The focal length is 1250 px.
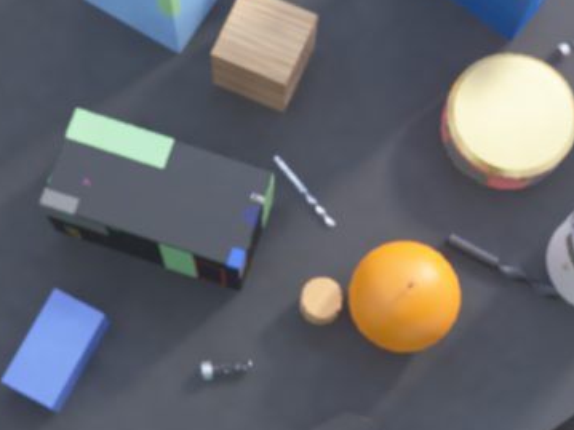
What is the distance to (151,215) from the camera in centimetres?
75.9

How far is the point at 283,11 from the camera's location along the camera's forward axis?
0.813 metres

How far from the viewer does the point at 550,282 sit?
2.705 feet

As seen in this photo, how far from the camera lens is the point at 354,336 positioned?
0.812 metres

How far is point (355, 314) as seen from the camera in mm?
776
